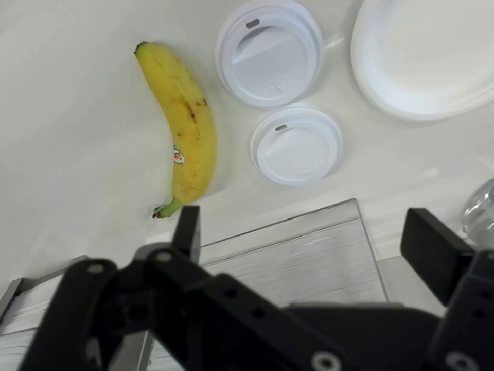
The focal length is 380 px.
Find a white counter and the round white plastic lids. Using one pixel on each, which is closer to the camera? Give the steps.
White counter: pixel (72, 113), depth ≈ 35.9 cm
Round white plastic lids: pixel (269, 59), depth ≈ 30.6 cm
Depths: 30.6 < 35.9
Closer: round white plastic lids
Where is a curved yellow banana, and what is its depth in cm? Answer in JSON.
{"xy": [191, 123], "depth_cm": 33.0}
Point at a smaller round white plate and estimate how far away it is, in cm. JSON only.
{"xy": [451, 51], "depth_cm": 30.5}
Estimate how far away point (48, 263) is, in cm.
49.5
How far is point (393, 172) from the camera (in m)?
0.38
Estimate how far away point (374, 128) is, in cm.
35.3
